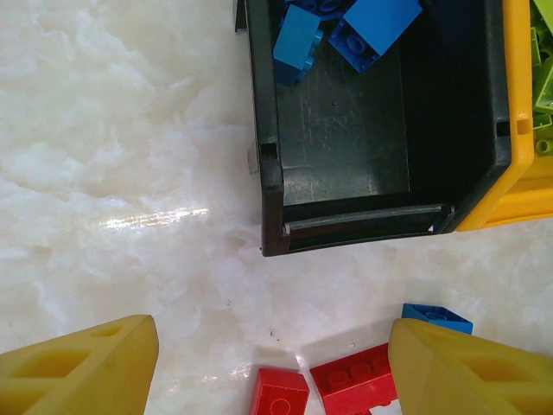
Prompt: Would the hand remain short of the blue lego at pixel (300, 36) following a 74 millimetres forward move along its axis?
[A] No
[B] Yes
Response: [B]

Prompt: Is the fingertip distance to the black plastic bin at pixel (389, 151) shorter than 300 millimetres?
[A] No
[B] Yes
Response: [B]

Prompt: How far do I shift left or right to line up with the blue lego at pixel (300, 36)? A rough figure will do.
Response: right 14 millimetres

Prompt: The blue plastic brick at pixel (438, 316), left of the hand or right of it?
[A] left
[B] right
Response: [B]

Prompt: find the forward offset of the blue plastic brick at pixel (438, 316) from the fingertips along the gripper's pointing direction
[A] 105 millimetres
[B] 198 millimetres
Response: [A]

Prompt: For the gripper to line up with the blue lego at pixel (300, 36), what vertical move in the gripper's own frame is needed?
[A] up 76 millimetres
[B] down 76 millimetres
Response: [A]

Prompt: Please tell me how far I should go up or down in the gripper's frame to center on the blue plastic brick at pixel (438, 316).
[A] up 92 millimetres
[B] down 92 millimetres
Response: [B]

